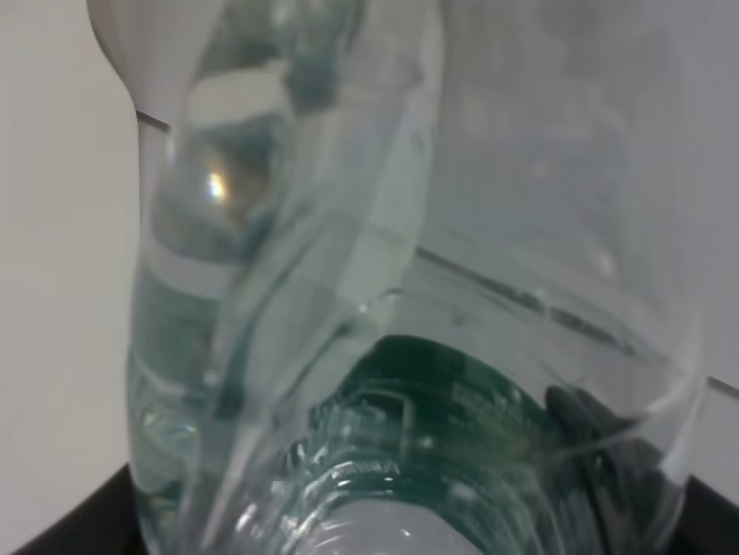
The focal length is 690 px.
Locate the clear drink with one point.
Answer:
(219,382)

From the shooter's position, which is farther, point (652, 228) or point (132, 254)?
point (132, 254)

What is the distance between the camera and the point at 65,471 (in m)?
0.338

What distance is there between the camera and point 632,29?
208 mm

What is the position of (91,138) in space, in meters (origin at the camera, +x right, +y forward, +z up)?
(-0.099, 0.252, 0.051)

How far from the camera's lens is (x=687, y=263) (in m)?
0.232

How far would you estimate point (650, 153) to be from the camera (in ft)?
0.731

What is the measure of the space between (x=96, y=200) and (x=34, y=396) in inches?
3.36

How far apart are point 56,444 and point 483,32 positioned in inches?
9.98

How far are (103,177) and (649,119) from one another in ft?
0.641

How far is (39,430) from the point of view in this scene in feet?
0.987

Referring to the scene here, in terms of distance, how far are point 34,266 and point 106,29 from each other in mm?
87

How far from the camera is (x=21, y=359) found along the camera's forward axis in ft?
0.877

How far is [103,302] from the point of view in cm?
30.7

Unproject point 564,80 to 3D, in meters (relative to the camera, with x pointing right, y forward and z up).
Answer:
(0.063, 0.222, 0.064)

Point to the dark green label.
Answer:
[450, 394]

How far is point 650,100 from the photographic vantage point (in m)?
0.216

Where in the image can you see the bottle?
(348,232)
